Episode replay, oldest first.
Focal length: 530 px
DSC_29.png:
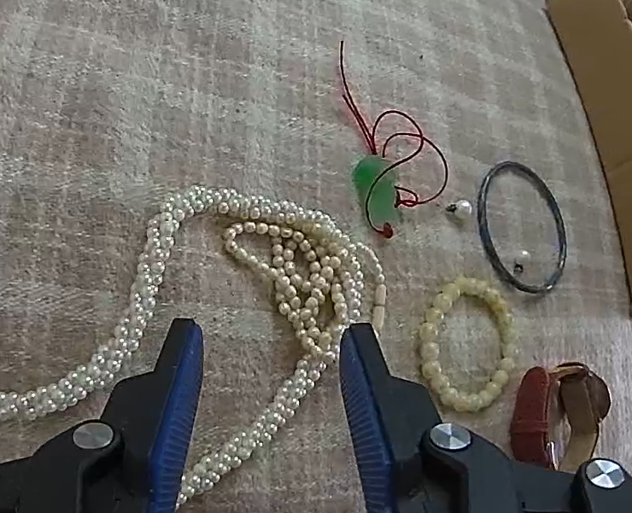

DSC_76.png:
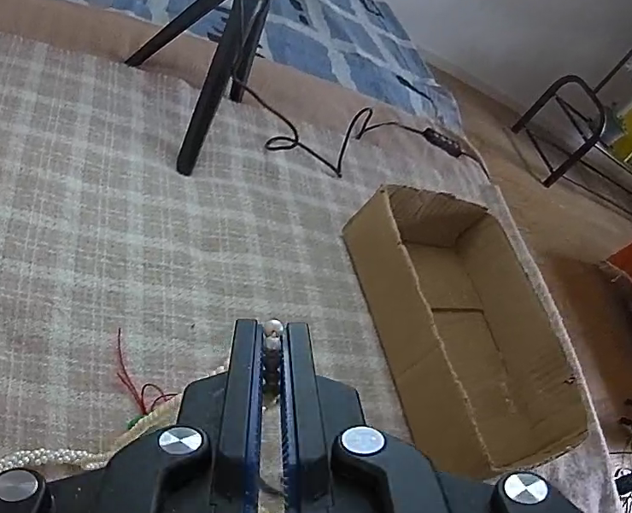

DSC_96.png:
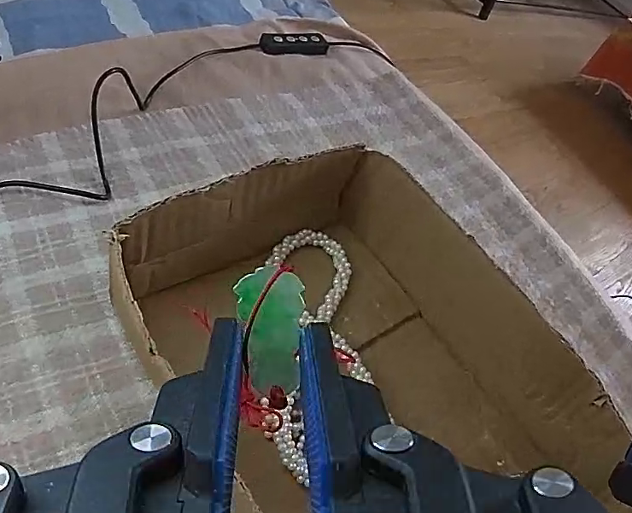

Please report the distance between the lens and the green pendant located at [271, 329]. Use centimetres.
12.5 centimetres

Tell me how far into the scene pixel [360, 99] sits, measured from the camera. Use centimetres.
44.3 centimetres

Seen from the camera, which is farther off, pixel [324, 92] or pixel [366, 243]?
Pixel [324, 92]

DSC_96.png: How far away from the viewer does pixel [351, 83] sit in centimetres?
45.4 centimetres

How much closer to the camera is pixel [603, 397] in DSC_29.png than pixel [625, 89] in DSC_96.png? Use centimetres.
111.3 centimetres

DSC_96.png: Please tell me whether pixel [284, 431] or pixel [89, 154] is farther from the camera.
Pixel [89, 154]

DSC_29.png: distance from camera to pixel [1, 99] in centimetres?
14.6 centimetres

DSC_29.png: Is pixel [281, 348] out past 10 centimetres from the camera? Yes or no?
Yes

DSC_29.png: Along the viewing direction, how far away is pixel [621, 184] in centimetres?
30.7 centimetres

